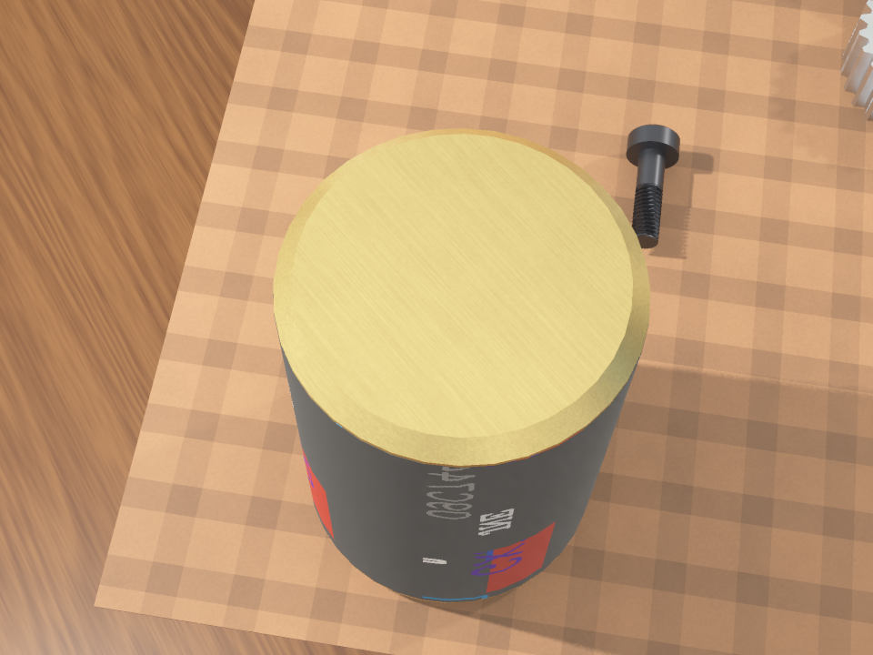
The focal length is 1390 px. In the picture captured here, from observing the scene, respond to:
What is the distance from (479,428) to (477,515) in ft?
0.12

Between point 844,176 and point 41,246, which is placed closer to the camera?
point 844,176

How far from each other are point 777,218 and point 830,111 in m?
0.04

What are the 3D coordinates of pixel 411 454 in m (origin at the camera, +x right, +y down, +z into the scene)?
(-0.005, 0.023, 0.257)

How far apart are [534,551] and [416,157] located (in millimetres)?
102

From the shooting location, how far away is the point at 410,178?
0.28 meters

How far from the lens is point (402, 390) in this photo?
259 mm

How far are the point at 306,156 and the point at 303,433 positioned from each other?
5.23 inches

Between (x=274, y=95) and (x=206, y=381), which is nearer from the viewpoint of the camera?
(x=206, y=381)

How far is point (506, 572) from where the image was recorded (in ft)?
1.09

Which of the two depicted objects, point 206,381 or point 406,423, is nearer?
point 406,423

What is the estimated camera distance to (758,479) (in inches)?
14.50

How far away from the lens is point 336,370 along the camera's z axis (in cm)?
26.0

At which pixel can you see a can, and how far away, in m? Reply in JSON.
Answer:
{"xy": [457, 355], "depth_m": 0.262}

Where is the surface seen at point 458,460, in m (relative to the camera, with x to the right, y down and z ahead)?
(0.004, 0.025, 0.256)

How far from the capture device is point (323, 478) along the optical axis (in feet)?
1.00

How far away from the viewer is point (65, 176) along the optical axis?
45.85 inches

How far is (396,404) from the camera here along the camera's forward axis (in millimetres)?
257
